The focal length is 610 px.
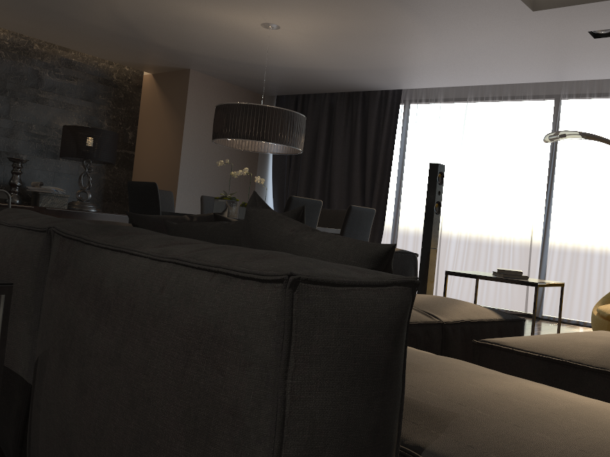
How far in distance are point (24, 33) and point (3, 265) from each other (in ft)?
18.7

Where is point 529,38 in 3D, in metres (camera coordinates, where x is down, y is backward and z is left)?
(-1.59, -4.91, -1.87)

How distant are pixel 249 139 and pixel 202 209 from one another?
1.37 metres

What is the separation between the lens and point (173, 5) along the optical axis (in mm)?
5252

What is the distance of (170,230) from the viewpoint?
69.6 inches

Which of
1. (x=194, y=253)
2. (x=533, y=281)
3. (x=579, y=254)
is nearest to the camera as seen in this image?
(x=194, y=253)

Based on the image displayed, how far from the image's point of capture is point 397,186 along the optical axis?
25.0ft

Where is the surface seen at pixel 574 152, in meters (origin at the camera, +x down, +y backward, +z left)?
(-0.81, -6.33, -2.91)

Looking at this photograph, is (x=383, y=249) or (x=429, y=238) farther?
(x=429, y=238)

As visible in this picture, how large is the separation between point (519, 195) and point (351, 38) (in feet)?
8.79

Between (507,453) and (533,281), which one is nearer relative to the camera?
(507,453)

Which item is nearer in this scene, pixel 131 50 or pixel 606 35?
pixel 606 35

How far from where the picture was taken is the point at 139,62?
291 inches

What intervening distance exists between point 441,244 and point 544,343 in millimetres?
5117

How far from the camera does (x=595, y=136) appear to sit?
489 centimetres

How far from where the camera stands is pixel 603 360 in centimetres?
196

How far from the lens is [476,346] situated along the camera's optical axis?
2.28 metres

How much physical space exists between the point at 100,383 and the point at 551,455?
0.81 metres

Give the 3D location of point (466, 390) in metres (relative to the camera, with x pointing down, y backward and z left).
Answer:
(0.35, -1.30, -0.35)

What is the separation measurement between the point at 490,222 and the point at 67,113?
509 cm

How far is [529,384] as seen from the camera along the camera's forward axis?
1.45m

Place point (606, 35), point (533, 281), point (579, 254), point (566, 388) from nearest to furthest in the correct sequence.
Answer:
point (566, 388), point (533, 281), point (606, 35), point (579, 254)

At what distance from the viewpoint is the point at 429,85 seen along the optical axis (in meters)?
6.84
